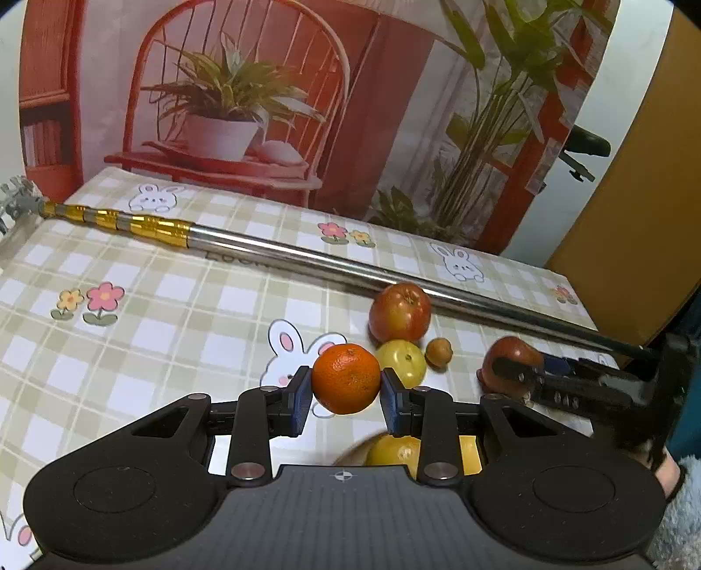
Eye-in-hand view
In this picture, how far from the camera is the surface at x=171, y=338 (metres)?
0.252m.

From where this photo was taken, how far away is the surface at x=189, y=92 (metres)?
0.450m.

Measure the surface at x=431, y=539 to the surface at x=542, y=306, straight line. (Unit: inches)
20.7in.

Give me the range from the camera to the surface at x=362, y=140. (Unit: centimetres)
56.6cm.

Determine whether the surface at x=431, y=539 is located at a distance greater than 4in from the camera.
Nope.

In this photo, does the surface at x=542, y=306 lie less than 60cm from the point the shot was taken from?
Yep.

